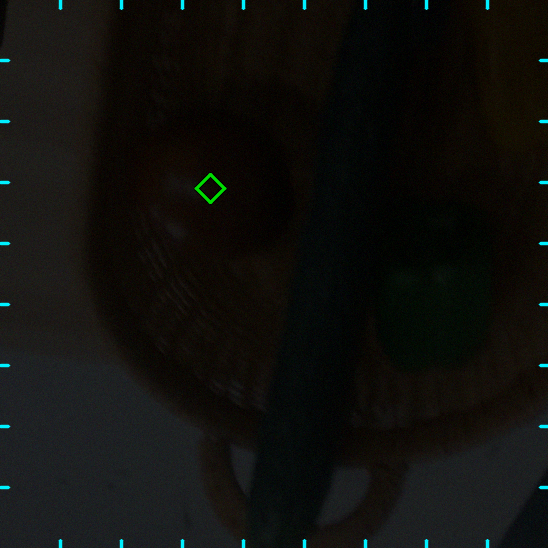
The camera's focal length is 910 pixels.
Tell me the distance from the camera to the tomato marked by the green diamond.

About 16.1 inches from the camera.

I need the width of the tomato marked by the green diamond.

Maybe 2.8 inches.

